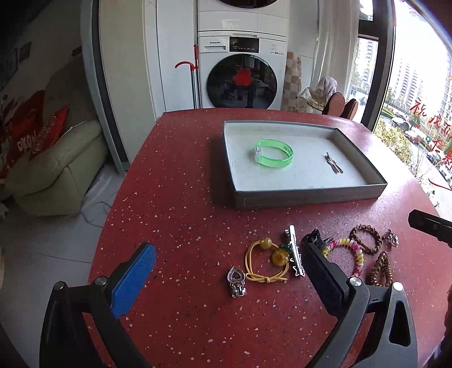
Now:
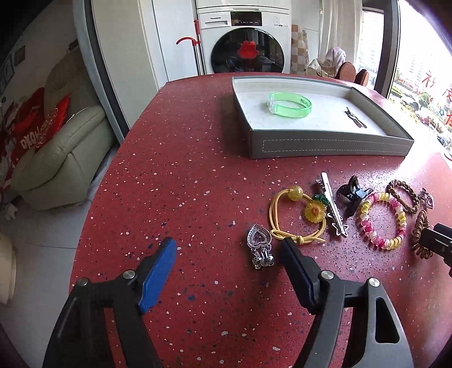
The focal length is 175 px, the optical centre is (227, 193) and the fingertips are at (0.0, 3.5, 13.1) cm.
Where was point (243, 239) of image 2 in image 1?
[225, 276]
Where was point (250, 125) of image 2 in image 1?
[234, 184]
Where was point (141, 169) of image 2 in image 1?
[143, 210]
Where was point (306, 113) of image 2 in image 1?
[286, 163]
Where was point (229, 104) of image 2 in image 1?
[219, 150]
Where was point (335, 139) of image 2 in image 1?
[307, 194]
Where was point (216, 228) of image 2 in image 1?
[205, 267]
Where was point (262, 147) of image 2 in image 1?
[243, 202]
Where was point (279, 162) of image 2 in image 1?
[257, 213]
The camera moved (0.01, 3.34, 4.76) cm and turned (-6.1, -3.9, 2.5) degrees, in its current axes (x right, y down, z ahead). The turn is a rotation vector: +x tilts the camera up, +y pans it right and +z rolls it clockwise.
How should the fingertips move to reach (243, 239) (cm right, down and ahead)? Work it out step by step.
Match in image 1: (225, 276)
Lens distortion: too large to triangulate
Estimated depth ≈ 13.1 cm
Right of the camera = (x - centre x) × depth / focal length = (243 - 227) × 13.1 / 175 = 1.2 cm
Down from the camera = (y - centre y) × depth / focal length = (239 - 193) × 13.1 / 175 = 3.4 cm
From the fingertips = (right, down, depth) - fingertips = (1.2, 3.4, 13.1) - (0.0, 3.5, 13.1) = (1.2, -0.1, 0.0) cm
Between the fingers? yes
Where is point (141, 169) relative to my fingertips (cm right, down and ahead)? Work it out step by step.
Match in image 1: (143, 210)
Lens distortion: too large to triangulate
Estimated depth ≈ 19.4 cm
Right of the camera ≈ -10.6 cm
Down from the camera ≈ -2.9 cm
From the fingertips = (right, down, depth) - fingertips = (-10.6, -2.9, 19.4) - (0.0, 3.5, 13.1) = (-10.6, -6.4, 6.3) cm
Between the fingers? no
